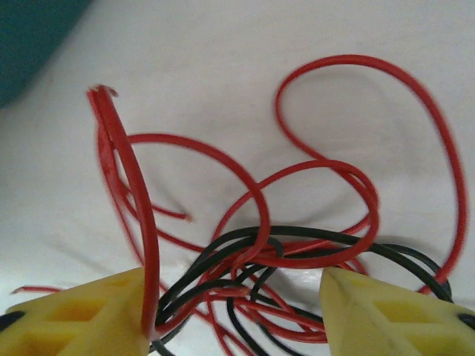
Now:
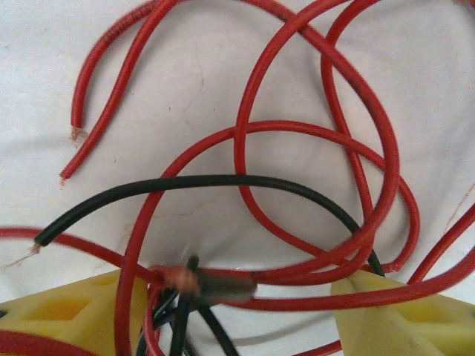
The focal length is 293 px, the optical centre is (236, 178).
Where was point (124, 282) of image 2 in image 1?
on the gripper
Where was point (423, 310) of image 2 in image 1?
on the gripper
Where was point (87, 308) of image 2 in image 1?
on the gripper
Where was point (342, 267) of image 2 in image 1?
on the gripper
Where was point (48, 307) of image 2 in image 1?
on the gripper
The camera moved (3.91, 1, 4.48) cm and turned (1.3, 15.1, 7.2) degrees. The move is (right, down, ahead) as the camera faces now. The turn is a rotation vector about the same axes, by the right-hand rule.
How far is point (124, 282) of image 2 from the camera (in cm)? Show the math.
Same point in image 1: it moves with the camera, so can't triangulate
Depth by eye ≈ 6.9 cm
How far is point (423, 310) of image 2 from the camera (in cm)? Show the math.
Same point in image 1: it moves with the camera, so can't triangulate
Depth by eye ≈ 7.0 cm
